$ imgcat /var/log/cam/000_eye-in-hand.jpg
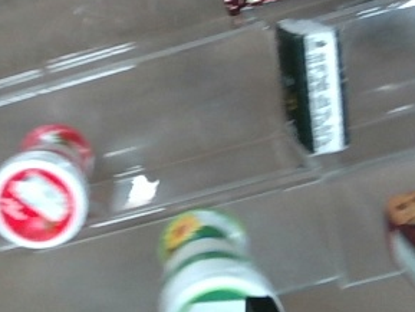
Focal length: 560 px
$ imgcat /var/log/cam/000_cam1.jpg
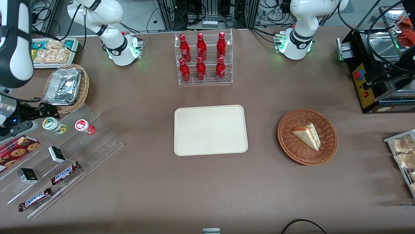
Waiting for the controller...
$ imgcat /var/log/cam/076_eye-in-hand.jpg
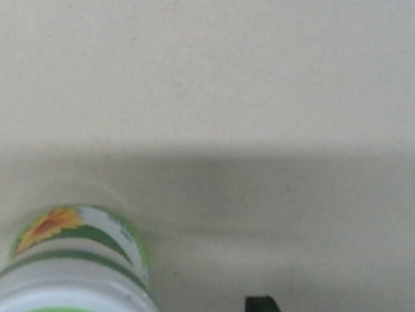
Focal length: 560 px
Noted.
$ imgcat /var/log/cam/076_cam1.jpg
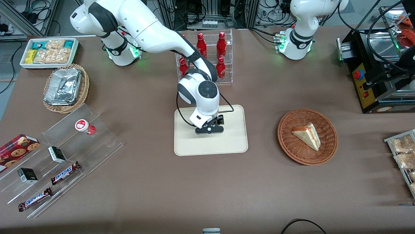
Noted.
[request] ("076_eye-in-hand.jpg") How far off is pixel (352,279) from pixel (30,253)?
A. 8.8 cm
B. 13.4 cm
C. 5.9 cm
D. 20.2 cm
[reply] B
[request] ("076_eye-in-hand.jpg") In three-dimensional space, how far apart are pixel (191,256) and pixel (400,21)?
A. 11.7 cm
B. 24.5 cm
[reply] A
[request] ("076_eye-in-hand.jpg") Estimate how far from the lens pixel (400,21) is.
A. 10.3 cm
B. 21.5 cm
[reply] B
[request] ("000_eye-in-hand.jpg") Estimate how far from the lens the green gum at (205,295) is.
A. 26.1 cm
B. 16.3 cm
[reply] A
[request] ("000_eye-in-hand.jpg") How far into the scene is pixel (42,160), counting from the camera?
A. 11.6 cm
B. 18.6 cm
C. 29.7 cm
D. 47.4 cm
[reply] C
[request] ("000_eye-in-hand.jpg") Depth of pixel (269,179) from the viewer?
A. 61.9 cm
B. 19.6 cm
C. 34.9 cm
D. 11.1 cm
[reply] C
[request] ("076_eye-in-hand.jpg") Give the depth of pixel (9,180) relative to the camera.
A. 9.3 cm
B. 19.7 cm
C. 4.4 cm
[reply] B
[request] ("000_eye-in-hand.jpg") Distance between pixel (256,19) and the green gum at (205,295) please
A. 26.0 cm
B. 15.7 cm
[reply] A
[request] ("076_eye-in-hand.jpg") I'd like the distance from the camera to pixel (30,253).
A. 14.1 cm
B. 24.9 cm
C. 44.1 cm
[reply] A
